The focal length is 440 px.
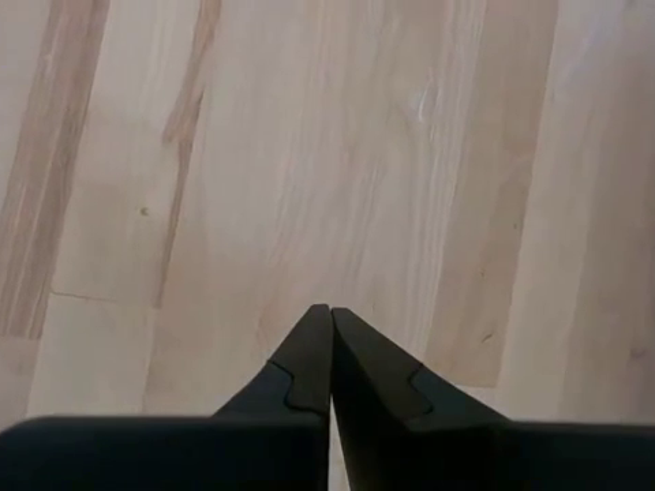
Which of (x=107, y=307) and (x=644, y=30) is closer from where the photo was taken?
(x=107, y=307)

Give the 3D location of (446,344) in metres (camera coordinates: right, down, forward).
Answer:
(0.064, 0.054, 0.245)

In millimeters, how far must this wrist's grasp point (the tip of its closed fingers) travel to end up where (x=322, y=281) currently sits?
112

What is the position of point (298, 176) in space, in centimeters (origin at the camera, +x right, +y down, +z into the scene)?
(-1.5, -3.4, 21.7)

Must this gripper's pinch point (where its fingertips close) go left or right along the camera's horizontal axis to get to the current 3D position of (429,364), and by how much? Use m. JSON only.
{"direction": "right", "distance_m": 0.053}

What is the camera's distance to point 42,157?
0.180 m

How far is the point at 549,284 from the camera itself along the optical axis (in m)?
0.268

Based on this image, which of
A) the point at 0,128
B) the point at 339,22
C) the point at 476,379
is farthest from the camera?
the point at 476,379

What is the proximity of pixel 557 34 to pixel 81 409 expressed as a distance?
0.324 meters

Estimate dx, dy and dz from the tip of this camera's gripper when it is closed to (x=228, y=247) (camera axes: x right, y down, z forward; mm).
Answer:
(-49, -18, 97)

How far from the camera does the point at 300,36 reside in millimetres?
217

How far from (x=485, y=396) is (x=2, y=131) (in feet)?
0.899

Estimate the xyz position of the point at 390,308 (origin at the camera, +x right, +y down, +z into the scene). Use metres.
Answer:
(0.033, 0.033, 0.234)

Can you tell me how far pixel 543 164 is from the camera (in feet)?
0.871

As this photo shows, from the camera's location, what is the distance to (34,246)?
17.9 cm

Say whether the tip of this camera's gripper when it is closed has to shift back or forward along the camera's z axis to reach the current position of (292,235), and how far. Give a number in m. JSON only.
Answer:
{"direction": "forward", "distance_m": 0.107}

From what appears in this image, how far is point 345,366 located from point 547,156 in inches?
9.15

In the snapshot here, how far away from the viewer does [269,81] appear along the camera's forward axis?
0.697 feet

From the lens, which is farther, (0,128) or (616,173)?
(616,173)

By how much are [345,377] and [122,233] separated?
0.145 meters

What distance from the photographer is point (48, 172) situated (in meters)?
0.181

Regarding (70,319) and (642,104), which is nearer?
(70,319)

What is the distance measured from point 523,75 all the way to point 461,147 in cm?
6.0

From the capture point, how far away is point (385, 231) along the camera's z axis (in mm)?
233

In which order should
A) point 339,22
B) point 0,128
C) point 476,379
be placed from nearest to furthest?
point 0,128, point 339,22, point 476,379

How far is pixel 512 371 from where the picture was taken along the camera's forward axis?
0.852ft

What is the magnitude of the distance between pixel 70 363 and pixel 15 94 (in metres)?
0.118
